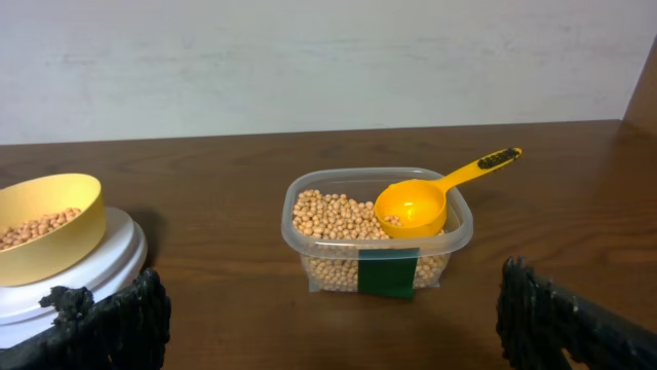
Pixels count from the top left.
[INFO] end effector tip to the scale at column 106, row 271 distance: 10.6 inches
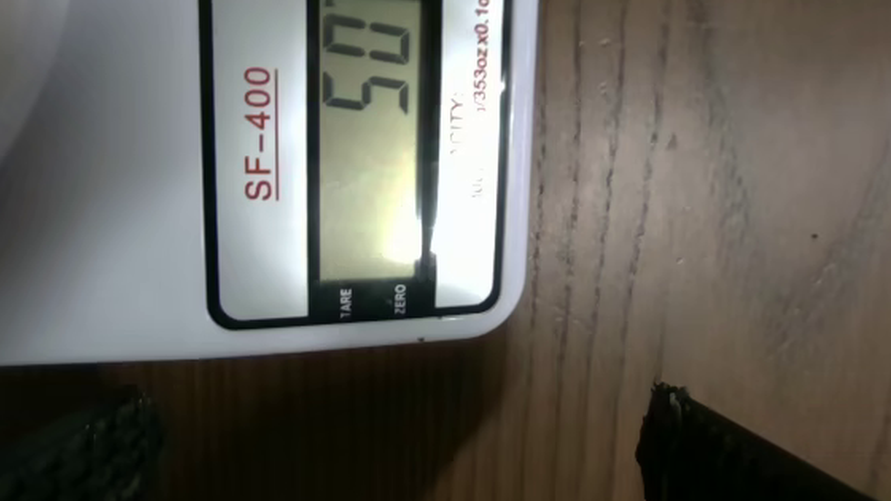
[INFO] end effector tip to the scale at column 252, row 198 distance: 1.9 inches
